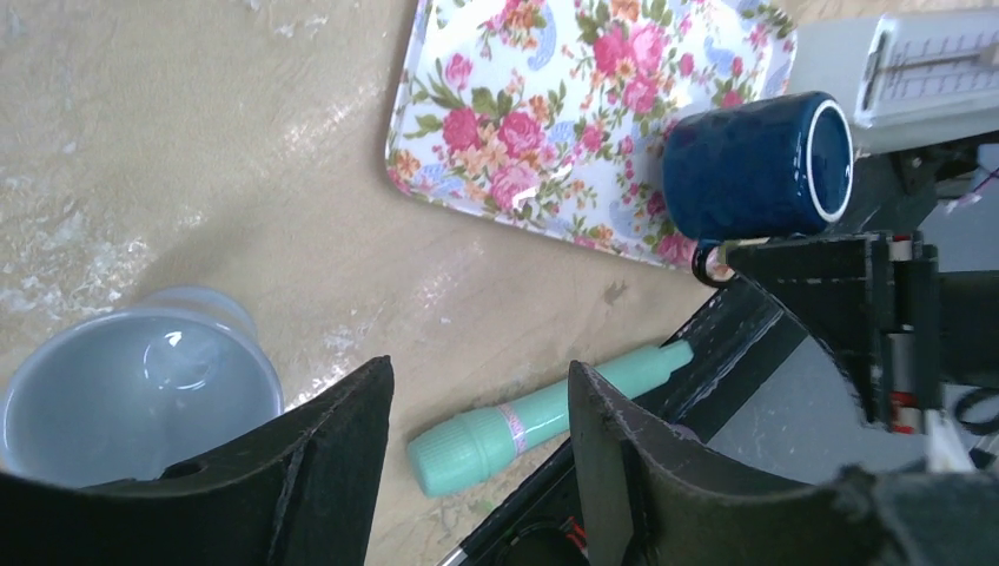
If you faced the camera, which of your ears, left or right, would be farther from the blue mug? right
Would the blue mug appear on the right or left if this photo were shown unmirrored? right
